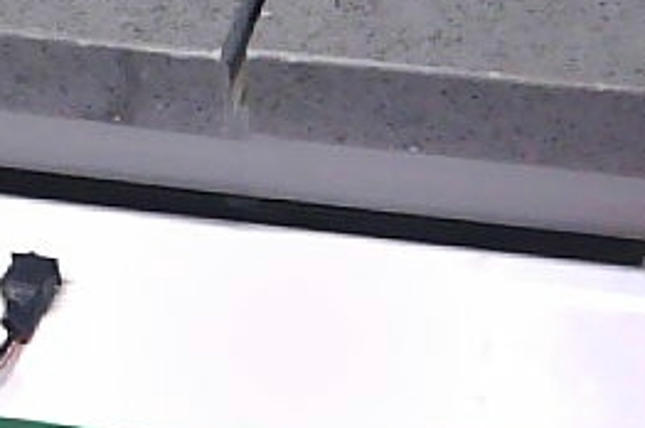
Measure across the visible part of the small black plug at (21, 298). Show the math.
True size ≈ 3.7 cm
Edges: (6, 330), (44, 255)
Size in pixels = √((44 − 6)² + (330 − 255)²) = 84 px
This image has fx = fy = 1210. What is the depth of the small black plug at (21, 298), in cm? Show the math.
Distance from the camera = focal length × true size / size in pixels = 1210 × 3.7 / 84 = 53.3 cm
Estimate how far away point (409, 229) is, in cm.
54.0
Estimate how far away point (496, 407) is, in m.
0.469
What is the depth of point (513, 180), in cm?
50.4
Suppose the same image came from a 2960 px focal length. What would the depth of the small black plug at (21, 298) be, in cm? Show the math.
Distance from the camera = focal length × true size / size in pixels = 2960 × 3.7 / 84 = 130.4 cm
